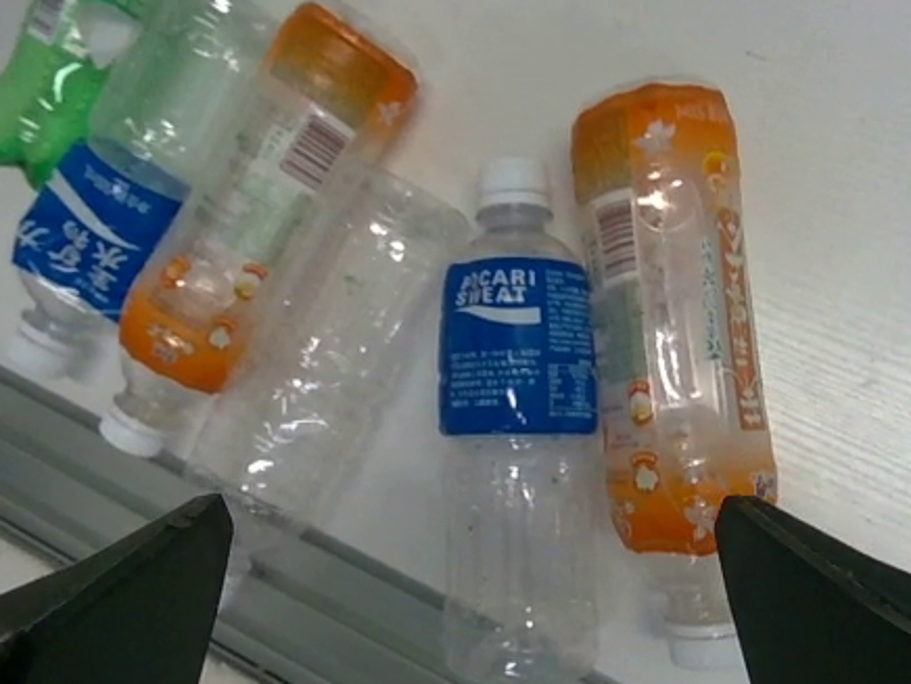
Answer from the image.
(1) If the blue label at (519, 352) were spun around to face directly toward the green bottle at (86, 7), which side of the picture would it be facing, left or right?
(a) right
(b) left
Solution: b
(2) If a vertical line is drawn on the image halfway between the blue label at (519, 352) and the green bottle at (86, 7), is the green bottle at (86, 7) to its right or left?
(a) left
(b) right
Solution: a
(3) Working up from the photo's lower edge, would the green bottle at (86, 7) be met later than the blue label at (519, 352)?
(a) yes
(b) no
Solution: a
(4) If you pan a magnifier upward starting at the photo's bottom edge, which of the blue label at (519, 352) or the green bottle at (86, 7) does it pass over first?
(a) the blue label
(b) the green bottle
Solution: a
